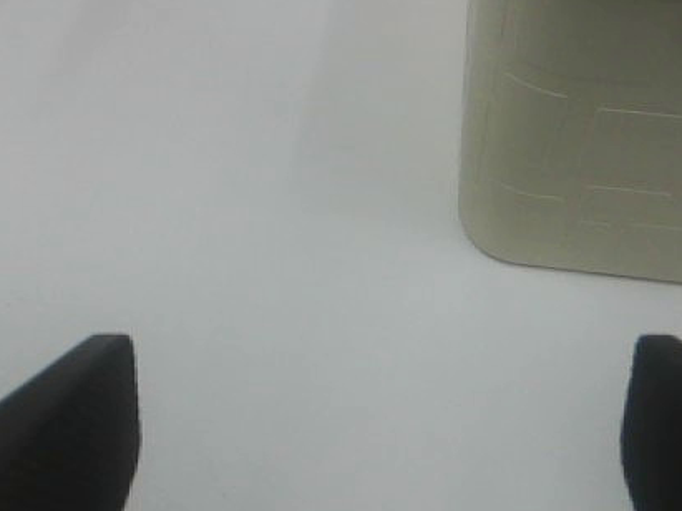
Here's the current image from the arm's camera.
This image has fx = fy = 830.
Prompt: Say the depth of the beige basket at <649, 158>. Use metres.
Response: Approx. 0.341 metres

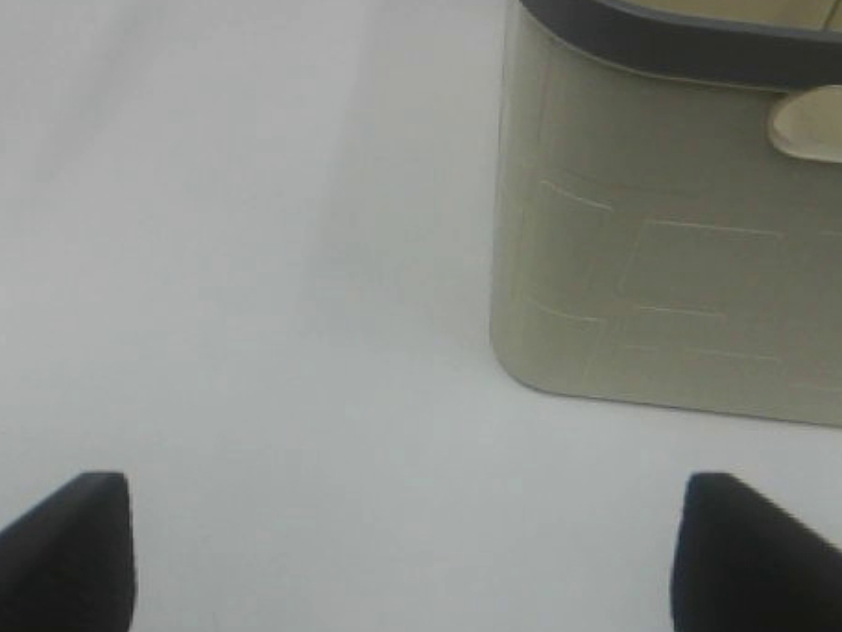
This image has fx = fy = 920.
Prompt: Say the depth of the beige basket at <737, 257>. Use metres.
Response: Approx. 0.329 metres

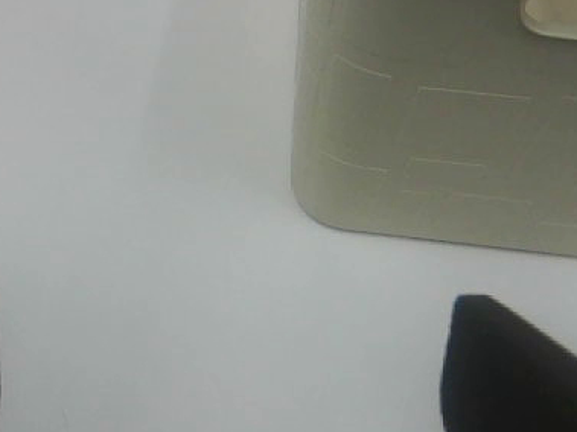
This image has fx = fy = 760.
Prompt: Say the depth of the beige basket at <466, 116>. Use metres.
Response: Approx. 0.331 metres

